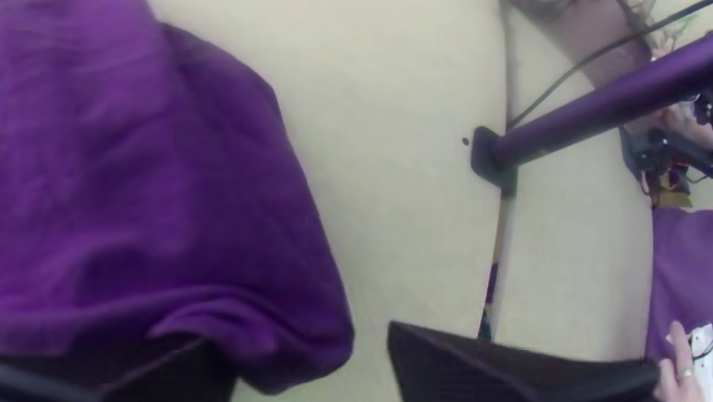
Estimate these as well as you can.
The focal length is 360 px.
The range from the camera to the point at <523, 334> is 0.271 meters.
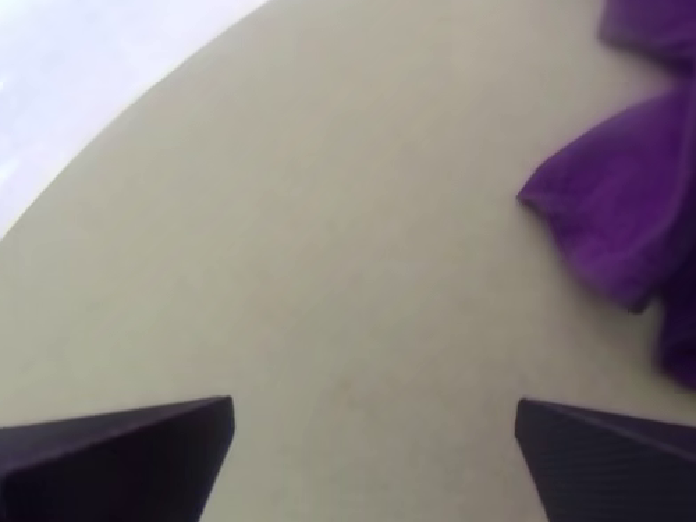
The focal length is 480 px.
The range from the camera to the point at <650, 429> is 0.062 meters.
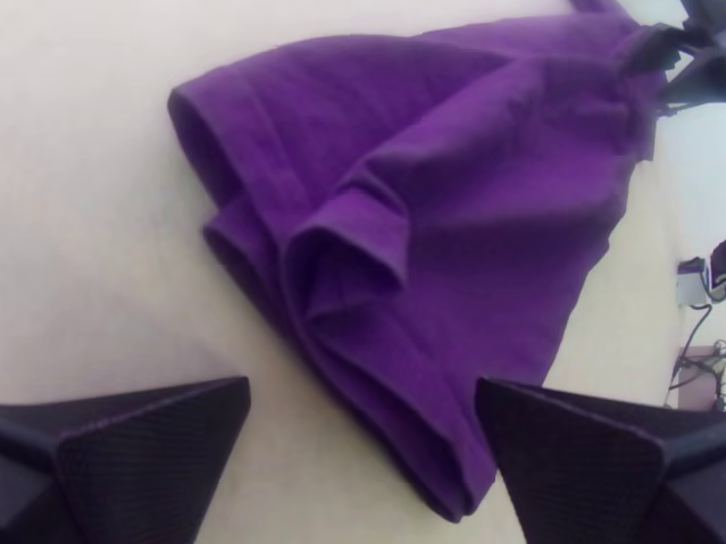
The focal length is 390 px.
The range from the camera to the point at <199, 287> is 0.108 meters.
